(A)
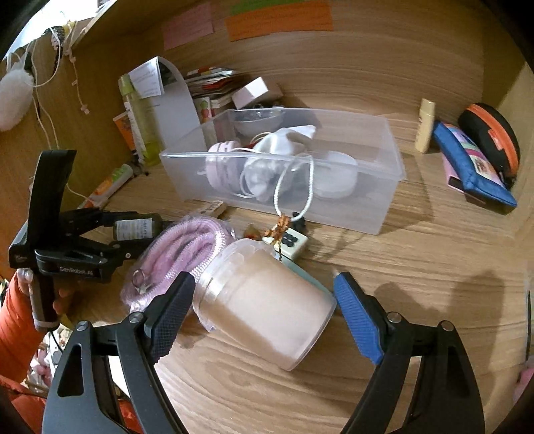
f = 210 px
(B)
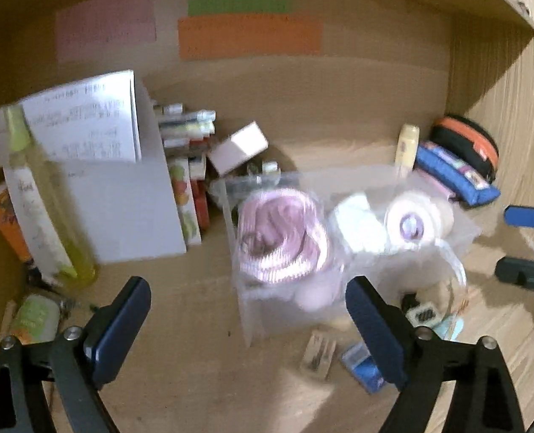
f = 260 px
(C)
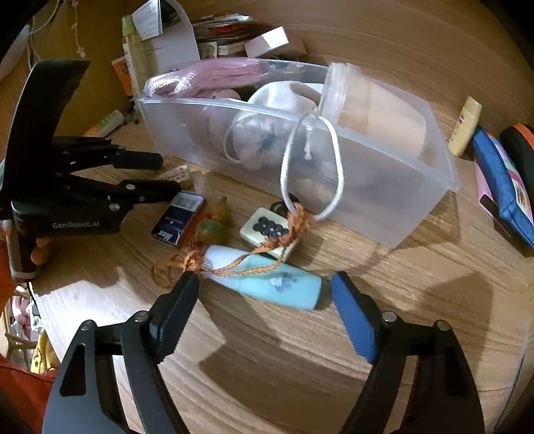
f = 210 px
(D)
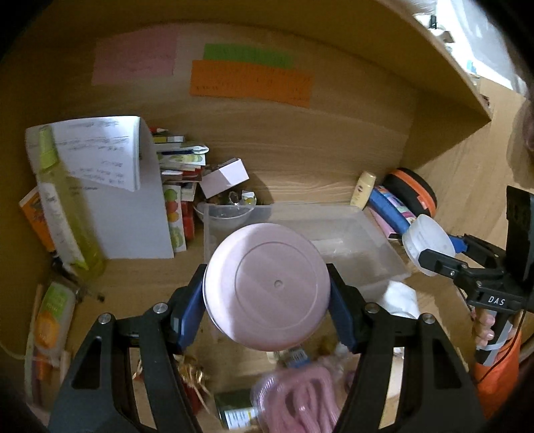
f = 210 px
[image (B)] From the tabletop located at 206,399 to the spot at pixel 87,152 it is 227 mm.
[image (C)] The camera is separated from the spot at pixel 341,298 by 96 mm.
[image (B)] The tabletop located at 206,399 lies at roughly 166 mm from the camera.
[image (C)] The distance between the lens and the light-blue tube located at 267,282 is 110 mm.
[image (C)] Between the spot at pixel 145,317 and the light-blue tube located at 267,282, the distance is 66 mm.
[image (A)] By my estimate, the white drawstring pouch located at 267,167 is 179 mm from the camera.
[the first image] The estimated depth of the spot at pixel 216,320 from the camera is 104 mm.
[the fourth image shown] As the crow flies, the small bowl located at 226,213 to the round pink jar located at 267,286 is 225 mm.
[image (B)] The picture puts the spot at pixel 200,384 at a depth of 176 mm.
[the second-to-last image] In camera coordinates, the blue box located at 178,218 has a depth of 147 mm.
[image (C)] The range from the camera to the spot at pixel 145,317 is 66 mm.
